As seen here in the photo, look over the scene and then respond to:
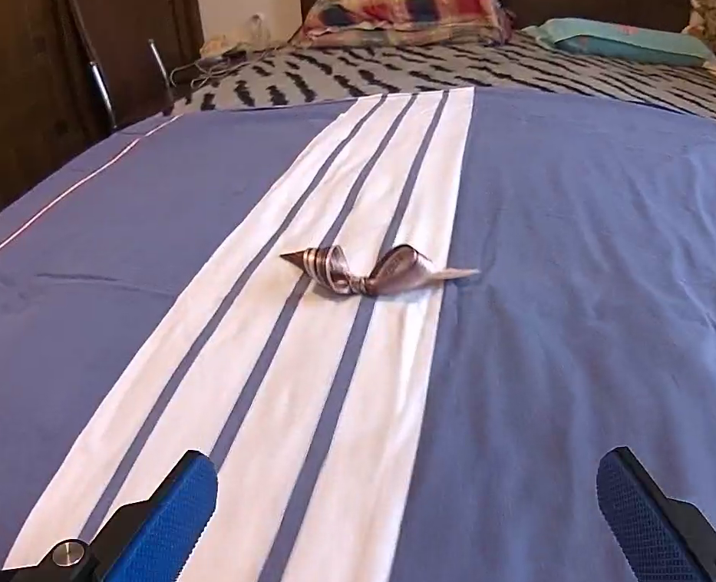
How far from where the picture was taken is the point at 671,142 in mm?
522

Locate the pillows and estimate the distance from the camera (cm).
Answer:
(408, 9), 126.1 cm

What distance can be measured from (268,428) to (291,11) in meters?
1.936

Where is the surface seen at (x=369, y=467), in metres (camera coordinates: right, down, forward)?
(0.004, 0.081, 0.207)

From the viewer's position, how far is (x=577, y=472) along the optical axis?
0.597 ft

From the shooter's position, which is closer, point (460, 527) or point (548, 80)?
point (460, 527)

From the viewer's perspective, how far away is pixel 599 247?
0.328 meters

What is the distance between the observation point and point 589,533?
0.157m

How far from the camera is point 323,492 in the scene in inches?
7.83

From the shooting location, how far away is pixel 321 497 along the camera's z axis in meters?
0.197

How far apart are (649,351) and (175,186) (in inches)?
21.13

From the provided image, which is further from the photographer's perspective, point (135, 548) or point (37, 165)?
point (37, 165)

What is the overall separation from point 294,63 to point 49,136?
859 mm

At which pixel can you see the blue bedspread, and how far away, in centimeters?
[596,358], 23.7 centimeters

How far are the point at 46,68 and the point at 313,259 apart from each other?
152.4 cm

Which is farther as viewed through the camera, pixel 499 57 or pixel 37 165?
pixel 37 165

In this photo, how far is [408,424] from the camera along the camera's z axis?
0.736 feet

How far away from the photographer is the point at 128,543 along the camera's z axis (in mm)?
69

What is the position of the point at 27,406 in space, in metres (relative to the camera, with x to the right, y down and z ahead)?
(-0.239, 0.076, 0.271)
